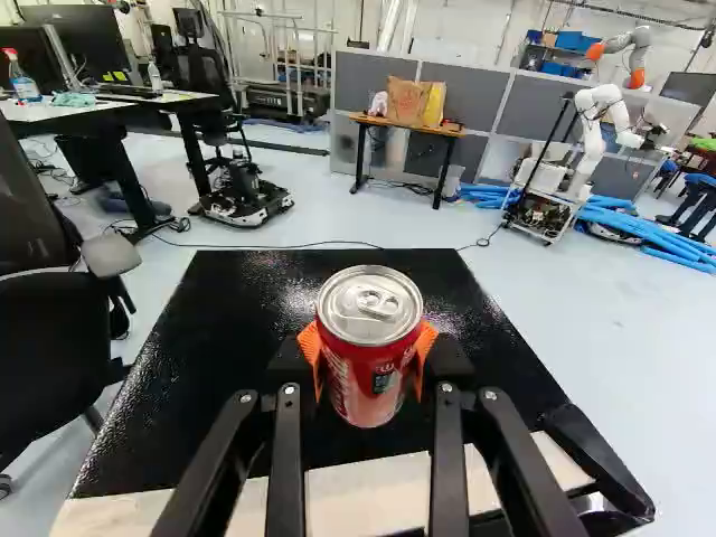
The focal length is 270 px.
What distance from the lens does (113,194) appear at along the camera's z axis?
209.3 cm

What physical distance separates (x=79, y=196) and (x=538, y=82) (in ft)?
13.680

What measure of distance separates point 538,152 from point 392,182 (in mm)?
1576

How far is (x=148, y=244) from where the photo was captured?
5.852 feet

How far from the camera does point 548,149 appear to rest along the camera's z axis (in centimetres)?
232.1

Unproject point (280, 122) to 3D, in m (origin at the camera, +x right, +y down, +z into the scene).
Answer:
(-1.739, -3.070, 5.269)

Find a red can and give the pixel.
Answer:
(364, 386)

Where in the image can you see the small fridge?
(236, 337)

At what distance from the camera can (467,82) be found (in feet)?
8.374

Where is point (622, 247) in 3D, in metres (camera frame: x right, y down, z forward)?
(2.526, -0.298, 2.611)

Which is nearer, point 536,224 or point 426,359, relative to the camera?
point 426,359

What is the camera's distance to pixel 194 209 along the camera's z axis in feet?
7.008

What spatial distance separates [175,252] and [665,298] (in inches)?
140.49

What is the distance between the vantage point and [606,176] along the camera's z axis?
2.876m

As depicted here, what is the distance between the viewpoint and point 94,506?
0.606 ft

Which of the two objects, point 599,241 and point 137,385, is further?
point 599,241

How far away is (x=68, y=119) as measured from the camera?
49.67 inches

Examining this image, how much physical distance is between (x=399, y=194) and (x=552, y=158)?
1462mm
